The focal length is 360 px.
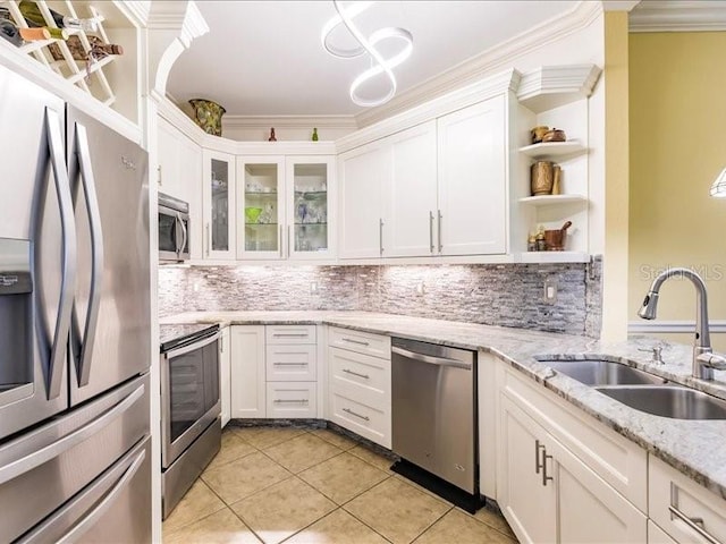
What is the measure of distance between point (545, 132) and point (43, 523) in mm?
2783

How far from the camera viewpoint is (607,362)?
1.68 m

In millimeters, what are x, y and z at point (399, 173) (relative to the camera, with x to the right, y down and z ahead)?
(284, -755, 2734)

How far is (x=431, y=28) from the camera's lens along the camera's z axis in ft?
7.34

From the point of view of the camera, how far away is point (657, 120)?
2.27 m

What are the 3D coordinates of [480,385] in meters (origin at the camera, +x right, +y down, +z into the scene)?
(0.64, 0.62, 1.94)

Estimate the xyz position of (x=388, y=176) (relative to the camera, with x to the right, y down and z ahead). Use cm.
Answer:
(20, -76, 282)

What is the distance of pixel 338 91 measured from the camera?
9.84ft

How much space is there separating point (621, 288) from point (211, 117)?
3.35 meters

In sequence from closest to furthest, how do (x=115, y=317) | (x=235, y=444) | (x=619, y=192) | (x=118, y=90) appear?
(x=115, y=317) → (x=118, y=90) → (x=619, y=192) → (x=235, y=444)

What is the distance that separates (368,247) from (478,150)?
1.14m

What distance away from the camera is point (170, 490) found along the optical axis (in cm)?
196

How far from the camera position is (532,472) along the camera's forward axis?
1.50 m

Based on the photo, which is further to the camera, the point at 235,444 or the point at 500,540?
the point at 235,444

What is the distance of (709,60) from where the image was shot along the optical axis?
7.29 feet

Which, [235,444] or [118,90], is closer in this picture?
[118,90]

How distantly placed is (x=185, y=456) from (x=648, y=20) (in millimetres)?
3879

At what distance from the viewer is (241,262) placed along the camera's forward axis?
3.20 m

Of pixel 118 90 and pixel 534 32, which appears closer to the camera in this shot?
pixel 118 90

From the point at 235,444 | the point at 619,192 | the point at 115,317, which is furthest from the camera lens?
the point at 235,444

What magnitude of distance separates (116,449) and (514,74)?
105 inches

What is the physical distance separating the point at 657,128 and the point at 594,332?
1.39 metres

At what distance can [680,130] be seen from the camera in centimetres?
225
